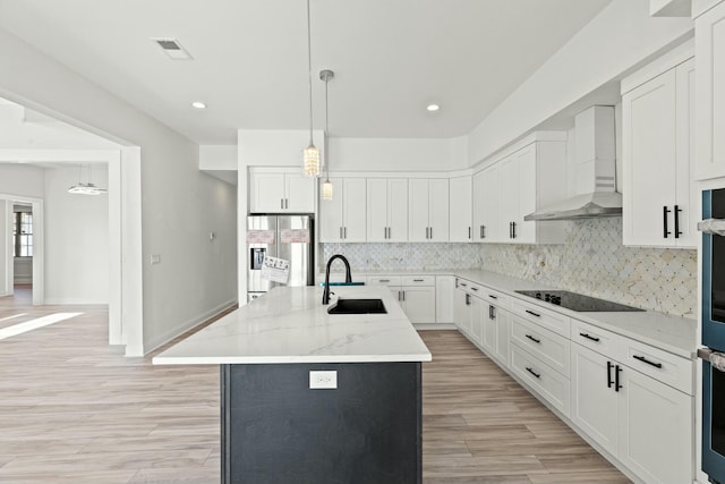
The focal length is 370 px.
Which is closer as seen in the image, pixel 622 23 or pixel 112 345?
pixel 622 23

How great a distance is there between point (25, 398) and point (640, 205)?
506cm

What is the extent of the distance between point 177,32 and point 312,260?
311cm

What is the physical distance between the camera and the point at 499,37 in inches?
109

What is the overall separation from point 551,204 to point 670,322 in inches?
64.7

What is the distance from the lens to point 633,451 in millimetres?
2031

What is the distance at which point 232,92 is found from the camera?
382 centimetres

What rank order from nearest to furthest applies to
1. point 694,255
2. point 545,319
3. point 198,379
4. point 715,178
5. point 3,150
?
1. point 715,178
2. point 694,255
3. point 545,319
4. point 198,379
5. point 3,150

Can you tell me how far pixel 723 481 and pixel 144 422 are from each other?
11.4ft

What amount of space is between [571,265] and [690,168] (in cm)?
184

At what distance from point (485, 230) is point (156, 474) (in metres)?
4.35

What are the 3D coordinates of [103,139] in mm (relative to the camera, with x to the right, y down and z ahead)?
(-3134, -1235, 4469)

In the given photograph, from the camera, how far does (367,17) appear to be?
2.53 meters

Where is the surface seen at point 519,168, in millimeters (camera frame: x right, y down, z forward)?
(1724, -809, 4055)

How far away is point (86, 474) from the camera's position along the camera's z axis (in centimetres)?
223

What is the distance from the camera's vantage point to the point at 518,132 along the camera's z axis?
3.80 metres

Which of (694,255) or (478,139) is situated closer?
(694,255)

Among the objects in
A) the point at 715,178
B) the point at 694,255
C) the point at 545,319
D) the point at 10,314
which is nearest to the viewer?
the point at 715,178

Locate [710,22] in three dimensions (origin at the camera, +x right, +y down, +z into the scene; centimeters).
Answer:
(148, -93, 157)

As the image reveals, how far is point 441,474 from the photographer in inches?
86.7

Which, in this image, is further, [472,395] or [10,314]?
[10,314]

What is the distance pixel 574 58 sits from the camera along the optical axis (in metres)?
2.81

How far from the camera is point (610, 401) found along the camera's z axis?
7.27 feet
